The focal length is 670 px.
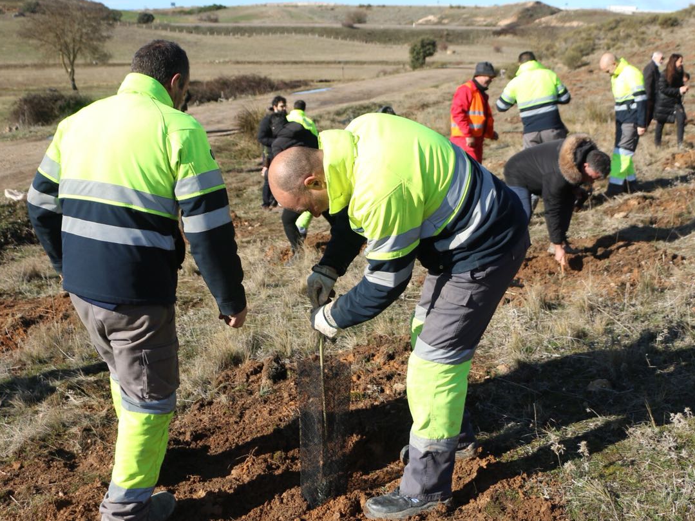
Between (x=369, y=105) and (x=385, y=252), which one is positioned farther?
(x=369, y=105)

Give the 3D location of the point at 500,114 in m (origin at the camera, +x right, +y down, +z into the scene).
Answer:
(4.33, -4.15, 19.06)

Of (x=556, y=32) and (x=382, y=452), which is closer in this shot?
(x=382, y=452)

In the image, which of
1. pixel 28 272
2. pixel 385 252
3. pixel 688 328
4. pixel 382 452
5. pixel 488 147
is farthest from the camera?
pixel 488 147

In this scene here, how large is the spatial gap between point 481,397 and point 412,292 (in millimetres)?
2051

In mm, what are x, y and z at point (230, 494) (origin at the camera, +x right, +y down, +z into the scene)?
(-595, 1187, 3475)

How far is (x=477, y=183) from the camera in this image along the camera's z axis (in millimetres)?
2875

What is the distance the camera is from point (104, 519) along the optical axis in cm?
302

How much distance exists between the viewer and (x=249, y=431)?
4.07 meters

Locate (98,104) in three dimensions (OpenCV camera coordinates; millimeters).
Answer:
(-1053, -660, 2794)

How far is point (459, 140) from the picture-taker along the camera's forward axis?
8.19m

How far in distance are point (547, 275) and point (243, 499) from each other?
3.83m

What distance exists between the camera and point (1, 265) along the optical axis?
8.78 meters

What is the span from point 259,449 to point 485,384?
5.00ft

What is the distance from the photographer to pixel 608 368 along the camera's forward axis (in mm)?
4478

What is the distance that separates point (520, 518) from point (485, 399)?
115cm

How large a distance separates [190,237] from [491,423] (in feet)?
7.33

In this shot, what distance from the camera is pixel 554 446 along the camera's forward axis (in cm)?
356

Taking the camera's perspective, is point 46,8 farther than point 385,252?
Yes

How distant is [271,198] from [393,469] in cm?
706

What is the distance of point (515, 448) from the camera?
12.4 ft

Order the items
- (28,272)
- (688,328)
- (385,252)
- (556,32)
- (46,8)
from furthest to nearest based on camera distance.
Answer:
(556,32)
(46,8)
(28,272)
(688,328)
(385,252)

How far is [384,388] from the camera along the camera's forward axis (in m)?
4.47
